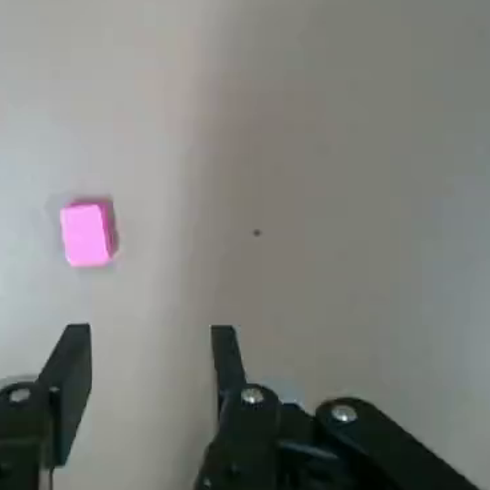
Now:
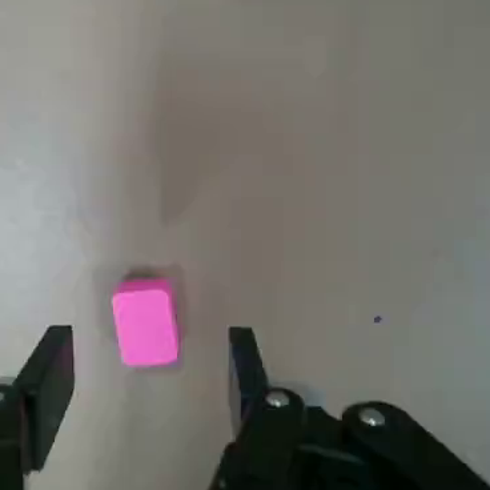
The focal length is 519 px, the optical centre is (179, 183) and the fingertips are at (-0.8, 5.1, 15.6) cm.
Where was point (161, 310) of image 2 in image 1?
[97, 221]
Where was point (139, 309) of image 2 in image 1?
[80, 221]
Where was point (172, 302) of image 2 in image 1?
[104, 216]
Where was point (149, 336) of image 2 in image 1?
[88, 240]
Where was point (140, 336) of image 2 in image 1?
[81, 242]
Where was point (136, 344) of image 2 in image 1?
[78, 248]
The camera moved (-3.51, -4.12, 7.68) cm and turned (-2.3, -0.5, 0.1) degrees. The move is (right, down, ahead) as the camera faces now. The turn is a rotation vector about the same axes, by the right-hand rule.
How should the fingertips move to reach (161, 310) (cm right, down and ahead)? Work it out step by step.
Same point in image 1: (97, 221)
Lens distortion: small
Corrected for the turn = (97, 221) rotated by (2.3, 0.5, -0.1) degrees = (102, 200)
Disparity in y = 200 - 310 = -110 px
Pixels from centre = 200 - 183 = 17 px
Depth = (focal length * move down - pixels from centre * move ahead) / disparity = (519 * (-4.12) - 17 * 7.68) / (-110) = (-2138.28 - 130.56) / (-110) = -2268.84 / (-110) = 20.6 cm
Right of the camera = (x - centre x) * depth / focal length = (161 - 179) * 20.6 / 519 = -0.7 cm
Down from the camera = (y - centre y) * depth / focal length = (310 - 183) * 20.6 / 519 = 5.0 cm
Offset = (right, down, depth) - fingertips = (-0.7, 5.0, 20.6) - (-0.8, 5.1, 15.6) = (0.1, -0.1, 5.0) cm
Between the fingers? no
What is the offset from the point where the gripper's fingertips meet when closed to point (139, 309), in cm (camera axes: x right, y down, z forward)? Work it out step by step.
Same point in image 1: (80, 221)
Lens distortion: small
Corrected for the turn = (80, 221) rotated by (2.3, 0.5, -0.1) degrees = (85, 200)
Disparity in y = 200 - 309 = -109 px
Pixels from centre = 200 - 183 = 17 px
Depth = (focal length * move down - pixels from centre * move ahead) / disparity = (519 * (-4.12) - 17 * 7.68) / (-109) = (-2138.28 - 130.56) / (-109) = -2268.84 / (-109) = 20.8 cm
Right of the camera = (x - centre x) * depth / focal length = (139 - 179) * 20.8 / 519 = -1.6 cm
Down from the camera = (y - centre y) * depth / focal length = (309 - 183) * 20.8 / 519 = 5.0 cm
Offset = (right, down, depth) - fingertips = (-1.6, 5.0, 20.8) - (-0.8, 5.1, 15.6) = (-0.8, -0.1, 5.2) cm
Between the fingers? no
